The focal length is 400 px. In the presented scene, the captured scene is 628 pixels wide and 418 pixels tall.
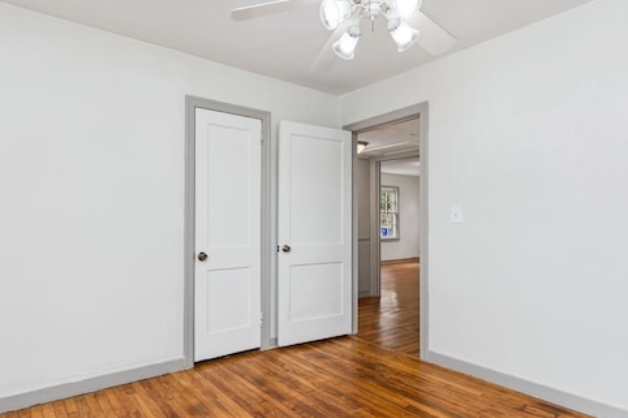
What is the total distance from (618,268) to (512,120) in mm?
1136

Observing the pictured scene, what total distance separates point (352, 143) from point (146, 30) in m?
2.14

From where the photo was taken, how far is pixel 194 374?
9.45ft

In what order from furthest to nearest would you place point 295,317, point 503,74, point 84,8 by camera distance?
1. point 295,317
2. point 503,74
3. point 84,8

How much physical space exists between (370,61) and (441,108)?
0.68m

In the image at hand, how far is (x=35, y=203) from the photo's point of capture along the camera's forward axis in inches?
94.5

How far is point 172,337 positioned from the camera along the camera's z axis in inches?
116

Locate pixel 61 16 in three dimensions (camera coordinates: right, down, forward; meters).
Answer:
(-1.62, -1.23, 2.54)

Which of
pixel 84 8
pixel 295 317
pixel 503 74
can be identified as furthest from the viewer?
pixel 295 317

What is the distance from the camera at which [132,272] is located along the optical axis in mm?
2762

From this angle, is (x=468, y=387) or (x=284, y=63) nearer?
(x=468, y=387)

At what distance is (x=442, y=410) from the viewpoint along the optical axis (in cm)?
237

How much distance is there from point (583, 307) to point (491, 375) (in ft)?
2.59

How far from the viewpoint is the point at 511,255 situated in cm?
282

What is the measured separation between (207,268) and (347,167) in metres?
1.73

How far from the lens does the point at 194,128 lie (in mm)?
3124

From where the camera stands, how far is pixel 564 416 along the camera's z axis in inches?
93.1

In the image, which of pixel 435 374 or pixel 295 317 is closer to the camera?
pixel 435 374

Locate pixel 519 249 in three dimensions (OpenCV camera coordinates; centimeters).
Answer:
(138, 28, 278)

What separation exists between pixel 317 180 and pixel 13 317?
2577 millimetres

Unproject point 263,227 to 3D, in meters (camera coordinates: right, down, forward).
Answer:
(-0.45, 0.17, 3.51)

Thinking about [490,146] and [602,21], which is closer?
[602,21]

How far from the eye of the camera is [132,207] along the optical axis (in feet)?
9.13
